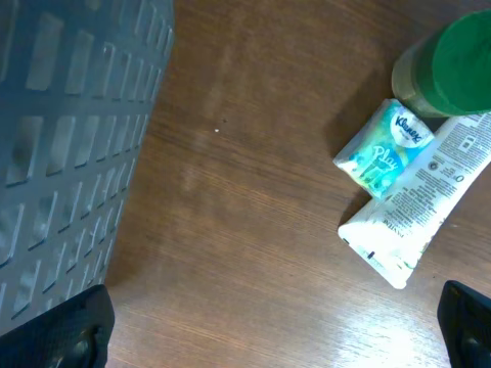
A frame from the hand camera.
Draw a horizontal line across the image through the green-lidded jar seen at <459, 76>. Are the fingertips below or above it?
Below
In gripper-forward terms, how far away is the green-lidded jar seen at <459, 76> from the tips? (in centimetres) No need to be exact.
~16 centimetres
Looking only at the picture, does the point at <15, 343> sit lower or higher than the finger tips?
Lower
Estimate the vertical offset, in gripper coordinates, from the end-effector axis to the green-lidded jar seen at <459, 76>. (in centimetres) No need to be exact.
4 centimetres up
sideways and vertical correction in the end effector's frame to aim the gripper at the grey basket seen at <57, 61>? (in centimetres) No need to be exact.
8 centimetres to the left / 6 centimetres up
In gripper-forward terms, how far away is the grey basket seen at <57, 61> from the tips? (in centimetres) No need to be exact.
~6 centimetres
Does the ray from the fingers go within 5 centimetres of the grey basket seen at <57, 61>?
No
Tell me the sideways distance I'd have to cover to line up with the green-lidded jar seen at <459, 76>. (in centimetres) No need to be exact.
12 centimetres to the right
